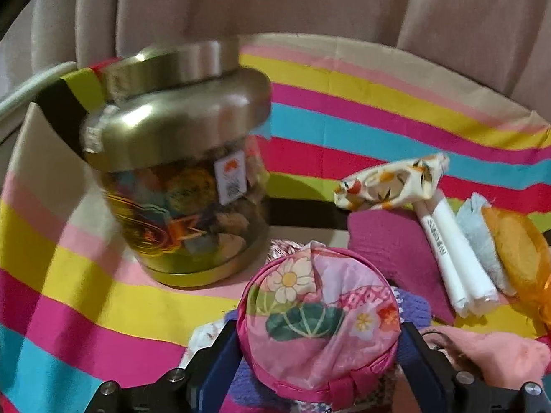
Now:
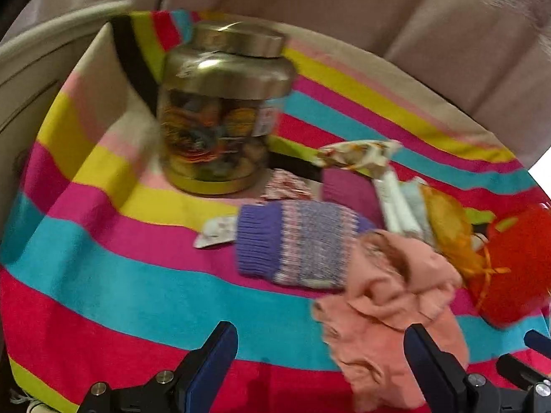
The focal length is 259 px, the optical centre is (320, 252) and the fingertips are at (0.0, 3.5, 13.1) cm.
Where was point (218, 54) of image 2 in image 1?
[138, 98]
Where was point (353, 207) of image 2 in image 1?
[398, 273]
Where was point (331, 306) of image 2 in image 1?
out of view
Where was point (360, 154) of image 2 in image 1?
[395, 184]
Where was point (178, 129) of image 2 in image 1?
[122, 218]
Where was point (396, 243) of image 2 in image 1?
[470, 350]
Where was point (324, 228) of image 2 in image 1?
[352, 337]
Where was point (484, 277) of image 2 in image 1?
out of view
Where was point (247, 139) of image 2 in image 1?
[214, 210]
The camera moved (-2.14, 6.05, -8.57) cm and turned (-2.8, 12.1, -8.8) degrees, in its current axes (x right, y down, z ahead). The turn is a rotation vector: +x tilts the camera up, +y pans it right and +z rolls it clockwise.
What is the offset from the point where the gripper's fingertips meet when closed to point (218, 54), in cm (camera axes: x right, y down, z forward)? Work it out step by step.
In image 1: (138, 98)
Lens distortion: too large to triangulate
Estimated depth ≈ 14.7 cm
Right of the camera ≈ -8.0 cm
Down from the camera ≈ -15.7 cm
Offset = (right, down, depth) - fingertips = (-8.0, -15.7, 14.7) - (0.0, 3.5, 13.1) = (-8.0, -19.2, 1.6) cm
Is that point where the fingertips would close? no
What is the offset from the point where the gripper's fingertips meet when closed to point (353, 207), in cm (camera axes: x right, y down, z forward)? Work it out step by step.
In image 1: (398, 273)
Lens distortion: small
Corrected for the turn = (398, 273) rotated by (2.8, -12.1, 8.8) degrees = (338, 267)
Disparity in y = 267 - 207 = 60 px
Pixels from centre = 267 - 252 = 15 px
Depth = (focal length * move down - pixels from centre * move ahead) / disparity = (259 * 6.05 - 15 * (-8.57)) / 60 = (1566.95 - (-128.55)) / 60 = 1695.5 / 60 = 28.3 cm
Right of the camera = (x - centre x) * depth / focal length = (353 - 320) * 28.3 / 259 = 3.6 cm
Down from the camera = (y - centre y) * depth / focal length = (207 - 252) * 28.3 / 259 = -4.9 cm
Offset = (right, down, depth) - fingertips = (3.6, -4.9, 28.3) - (0.0, 3.5, 13.1) = (3.6, -8.4, 15.2) cm
Is that point where the fingertips would close? no
